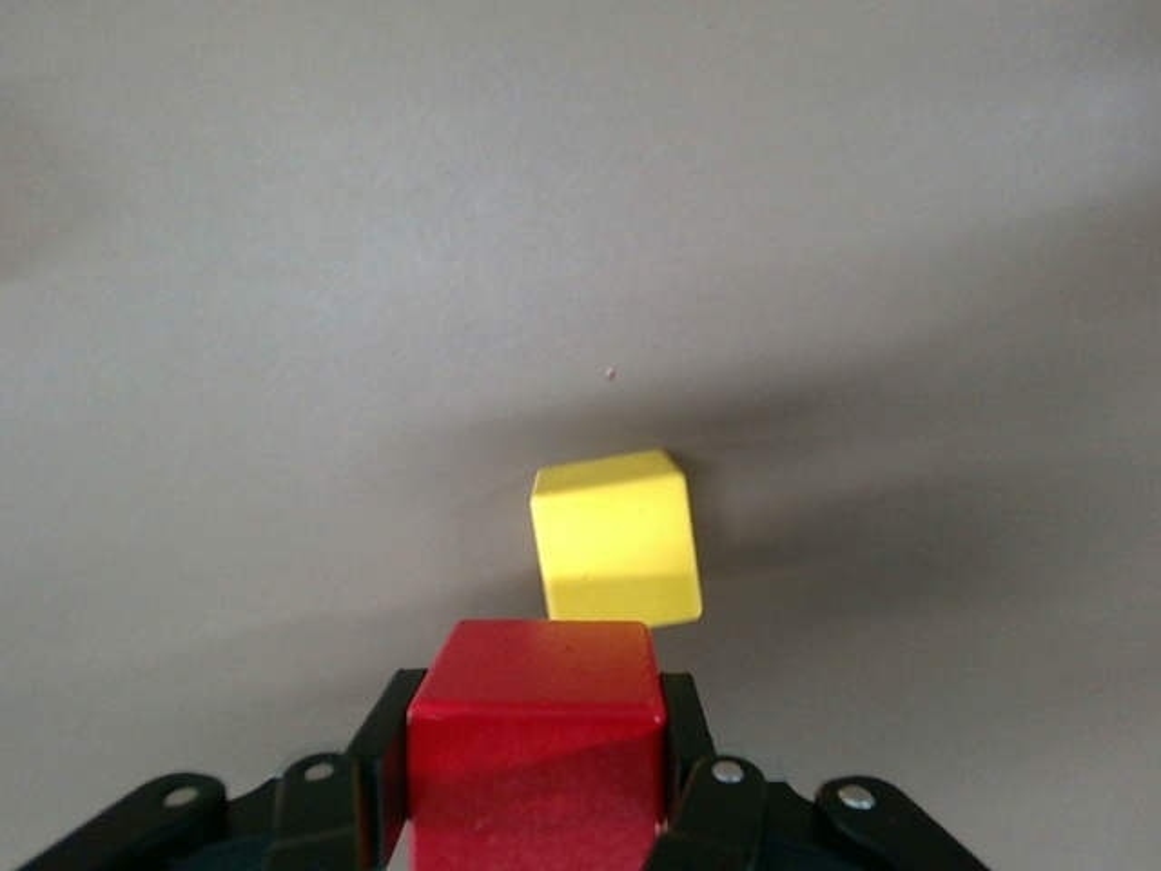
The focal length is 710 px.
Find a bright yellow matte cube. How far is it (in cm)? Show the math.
Position in the image: (615, 538)
Edge pixels: (538, 555), (693, 533)
Span in pixels = sqrt((693 - 538)^2 + (555 - 533)^2) = 157 px
Physical span: about 5.0 cm
Distance from the camera = focal length * physical span / span in pixels = 710 * 5.0 / 157 = 22.6 cm
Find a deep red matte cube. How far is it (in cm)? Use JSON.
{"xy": [530, 735], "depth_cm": 12.9}
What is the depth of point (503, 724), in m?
0.129
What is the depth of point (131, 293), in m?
0.253
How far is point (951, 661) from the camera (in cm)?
29.1
